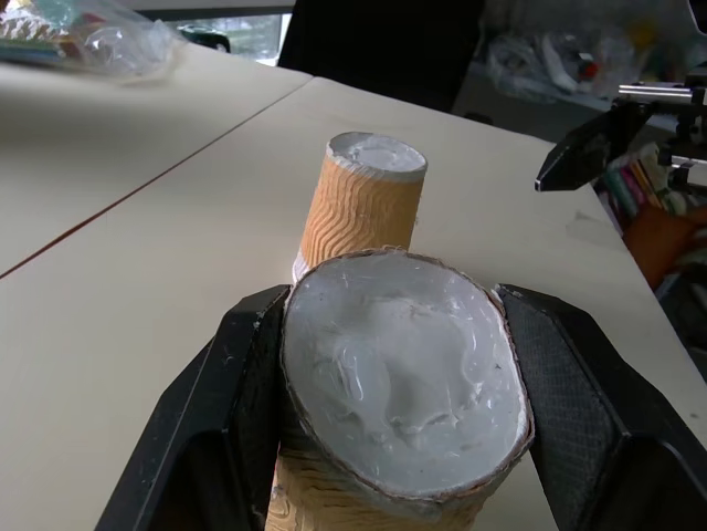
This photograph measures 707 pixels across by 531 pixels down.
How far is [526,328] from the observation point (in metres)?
0.09

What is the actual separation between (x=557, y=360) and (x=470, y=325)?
2.4cm

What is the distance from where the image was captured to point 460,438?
0.08 metres

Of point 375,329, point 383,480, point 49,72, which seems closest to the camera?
point 383,480

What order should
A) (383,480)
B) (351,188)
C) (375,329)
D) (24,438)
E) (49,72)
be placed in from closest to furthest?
(383,480)
(375,329)
(24,438)
(351,188)
(49,72)

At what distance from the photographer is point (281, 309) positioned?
0.296ft

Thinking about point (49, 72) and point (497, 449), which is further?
point (49, 72)

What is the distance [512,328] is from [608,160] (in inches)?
6.86

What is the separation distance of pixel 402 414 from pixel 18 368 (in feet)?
0.58

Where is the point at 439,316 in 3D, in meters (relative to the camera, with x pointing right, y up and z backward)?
(0.019, -0.011, -0.094)

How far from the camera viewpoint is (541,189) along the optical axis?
205 mm

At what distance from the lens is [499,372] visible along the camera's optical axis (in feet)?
0.28

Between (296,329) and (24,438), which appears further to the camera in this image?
(24,438)

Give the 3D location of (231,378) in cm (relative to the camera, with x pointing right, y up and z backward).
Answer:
(-1.8, -1.6, -6.4)

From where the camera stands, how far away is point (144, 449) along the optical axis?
60mm

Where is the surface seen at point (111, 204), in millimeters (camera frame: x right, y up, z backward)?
(-156, 41, -279)

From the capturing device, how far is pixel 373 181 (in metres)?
0.21

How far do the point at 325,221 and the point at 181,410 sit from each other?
17.3 cm

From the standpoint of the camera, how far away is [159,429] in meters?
0.06

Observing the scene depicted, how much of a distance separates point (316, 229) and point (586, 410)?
18.6 cm

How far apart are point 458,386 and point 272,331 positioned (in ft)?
0.12

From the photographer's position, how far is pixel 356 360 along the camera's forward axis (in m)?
0.08

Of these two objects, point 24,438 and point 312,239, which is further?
point 312,239
